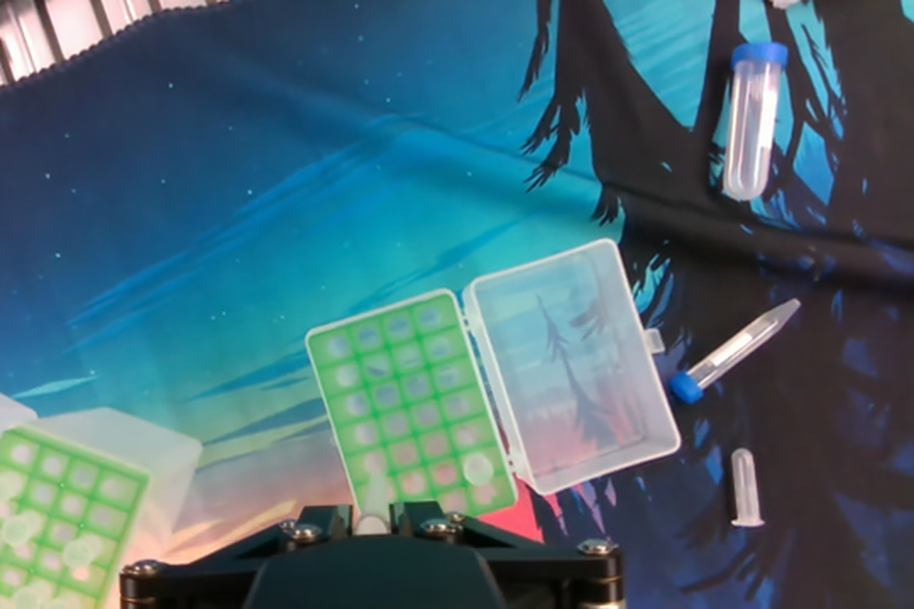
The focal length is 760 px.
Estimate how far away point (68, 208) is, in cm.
56.0
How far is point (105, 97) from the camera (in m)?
0.559
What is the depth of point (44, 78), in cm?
56.2
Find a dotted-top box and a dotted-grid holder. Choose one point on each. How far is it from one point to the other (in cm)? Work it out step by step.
Dotted-top box: pixel (393, 356), depth ≈ 41.8 cm
Dotted-grid holder: pixel (61, 496), depth ≈ 42.4 cm
Offset across the image ≈ 19.9 cm
Depth offset = 42.4 - 41.8 = 0.6 cm
Distance = √(offset across the image² + depth offset²) = √(19.9² + 0.6²) = 19.9 cm
